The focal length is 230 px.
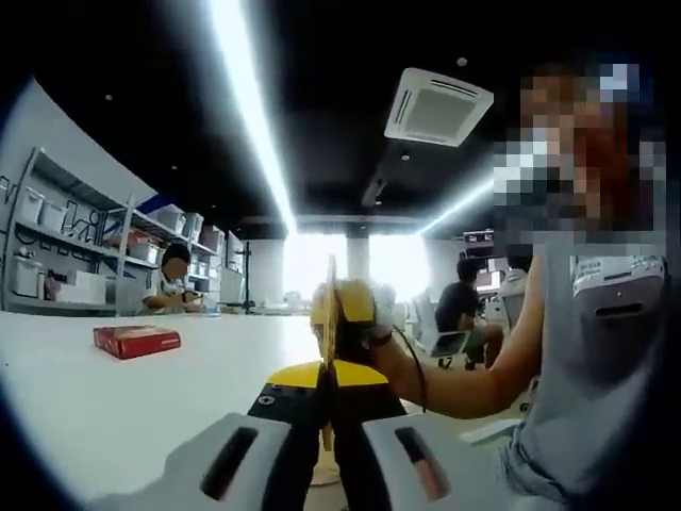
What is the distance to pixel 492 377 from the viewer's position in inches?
8.90

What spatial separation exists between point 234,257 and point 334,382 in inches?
88.90

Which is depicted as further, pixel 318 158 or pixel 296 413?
pixel 318 158

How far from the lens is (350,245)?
4960 millimetres

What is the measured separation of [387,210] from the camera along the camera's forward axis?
4512 mm

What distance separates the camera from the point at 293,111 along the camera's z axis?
202.3 cm

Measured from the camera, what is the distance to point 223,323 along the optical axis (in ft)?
4.007

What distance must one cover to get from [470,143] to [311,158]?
2202mm

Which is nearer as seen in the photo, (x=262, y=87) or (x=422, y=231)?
(x=262, y=87)

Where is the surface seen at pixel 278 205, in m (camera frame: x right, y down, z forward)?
(-1.117, -1.049, 4.297)

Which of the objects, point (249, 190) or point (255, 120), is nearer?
point (255, 120)

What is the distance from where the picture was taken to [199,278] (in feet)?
11.712

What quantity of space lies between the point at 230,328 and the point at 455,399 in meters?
1.111

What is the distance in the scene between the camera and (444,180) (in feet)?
10.623

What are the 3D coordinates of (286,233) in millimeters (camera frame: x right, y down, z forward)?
(-1082, -572, 5009)

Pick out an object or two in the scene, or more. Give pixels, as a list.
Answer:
- cup (325, 468)
- flat box (137, 341)
- white desk (128, 400)
- yellow coffee pouch (329, 319)

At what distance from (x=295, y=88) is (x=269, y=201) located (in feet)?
8.598

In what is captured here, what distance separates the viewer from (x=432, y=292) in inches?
181.44
